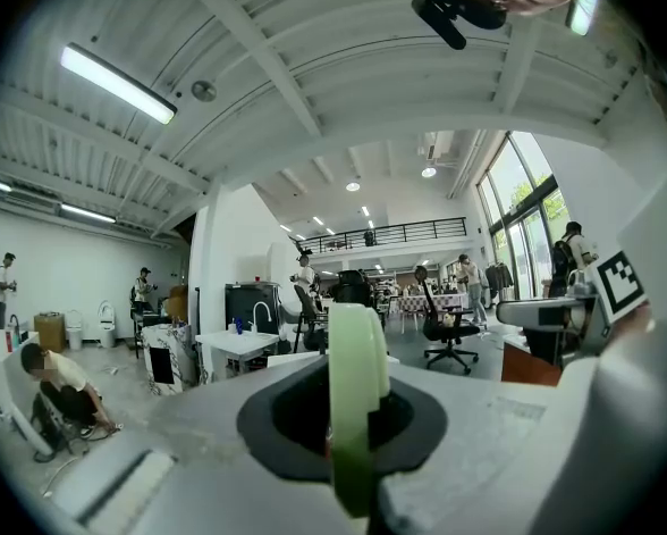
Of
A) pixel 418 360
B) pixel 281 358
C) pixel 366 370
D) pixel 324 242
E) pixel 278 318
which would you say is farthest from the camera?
pixel 324 242

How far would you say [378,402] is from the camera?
0.062m

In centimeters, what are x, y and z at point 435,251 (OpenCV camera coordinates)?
(397.5, -61.8, 613.2)

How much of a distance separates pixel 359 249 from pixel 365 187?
276.5cm

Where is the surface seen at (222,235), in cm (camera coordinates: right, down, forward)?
(-142.6, -41.0, 195.4)

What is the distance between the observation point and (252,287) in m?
1.881

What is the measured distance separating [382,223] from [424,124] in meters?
6.056

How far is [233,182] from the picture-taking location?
188.0 centimetres

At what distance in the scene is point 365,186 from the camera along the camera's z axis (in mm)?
7043

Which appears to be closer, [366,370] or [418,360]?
[366,370]

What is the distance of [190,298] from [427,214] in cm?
783.3

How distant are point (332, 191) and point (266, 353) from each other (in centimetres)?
742.0

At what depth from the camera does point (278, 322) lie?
2124mm

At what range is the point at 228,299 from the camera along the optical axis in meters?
1.914

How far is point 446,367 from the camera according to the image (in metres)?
1.466

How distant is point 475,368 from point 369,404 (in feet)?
6.851

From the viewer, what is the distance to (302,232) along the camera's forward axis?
8446 millimetres

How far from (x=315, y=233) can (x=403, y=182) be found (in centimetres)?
464.9

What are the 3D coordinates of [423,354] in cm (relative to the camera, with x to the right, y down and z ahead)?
(117.4, 113.8, 194.3)

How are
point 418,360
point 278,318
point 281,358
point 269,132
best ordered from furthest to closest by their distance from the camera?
point 278,318 → point 418,360 → point 269,132 → point 281,358

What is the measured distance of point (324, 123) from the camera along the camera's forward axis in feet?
4.631

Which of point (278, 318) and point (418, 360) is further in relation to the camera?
point (278, 318)

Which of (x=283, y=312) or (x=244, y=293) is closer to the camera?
(x=244, y=293)
